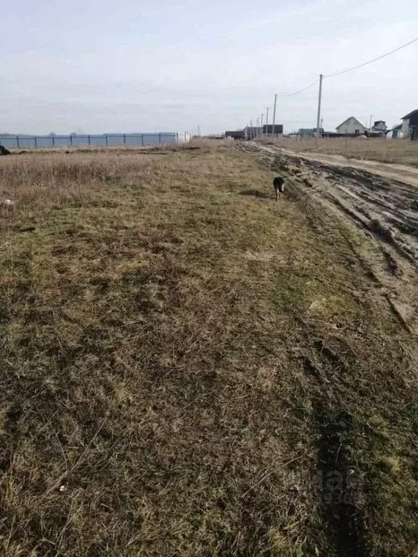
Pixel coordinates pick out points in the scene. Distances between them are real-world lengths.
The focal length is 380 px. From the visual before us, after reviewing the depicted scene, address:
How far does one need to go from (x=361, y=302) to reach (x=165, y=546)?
3234mm

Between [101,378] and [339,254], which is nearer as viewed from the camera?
[101,378]

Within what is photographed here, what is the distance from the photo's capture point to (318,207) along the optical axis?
29.4ft

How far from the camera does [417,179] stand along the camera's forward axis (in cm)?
1202

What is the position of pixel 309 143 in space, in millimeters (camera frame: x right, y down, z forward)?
(11653, -15608, 44406)

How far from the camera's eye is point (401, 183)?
11.5 metres

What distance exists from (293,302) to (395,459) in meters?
2.10

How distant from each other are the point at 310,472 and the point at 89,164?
14.6 m

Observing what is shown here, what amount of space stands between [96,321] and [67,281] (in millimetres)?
1129

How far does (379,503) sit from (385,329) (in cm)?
195

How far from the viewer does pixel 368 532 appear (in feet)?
6.25

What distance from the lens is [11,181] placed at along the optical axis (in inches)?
438

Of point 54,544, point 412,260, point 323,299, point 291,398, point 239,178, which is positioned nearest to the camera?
point 54,544

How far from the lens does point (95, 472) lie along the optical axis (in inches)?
88.3

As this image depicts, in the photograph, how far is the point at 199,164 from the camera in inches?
726

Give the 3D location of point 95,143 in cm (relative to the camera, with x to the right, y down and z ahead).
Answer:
(-1696, -2010, 5719)

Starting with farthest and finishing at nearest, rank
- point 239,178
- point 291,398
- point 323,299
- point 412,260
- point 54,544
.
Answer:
point 239,178, point 412,260, point 323,299, point 291,398, point 54,544

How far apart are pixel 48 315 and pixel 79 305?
33 centimetres

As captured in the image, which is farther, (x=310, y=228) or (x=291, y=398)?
(x=310, y=228)

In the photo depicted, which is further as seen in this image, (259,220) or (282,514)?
(259,220)

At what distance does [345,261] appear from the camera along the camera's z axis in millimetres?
5543

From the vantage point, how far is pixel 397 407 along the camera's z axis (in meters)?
2.72

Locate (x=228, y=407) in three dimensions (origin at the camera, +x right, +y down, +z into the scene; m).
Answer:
(0.14, 0.92, 2.73)
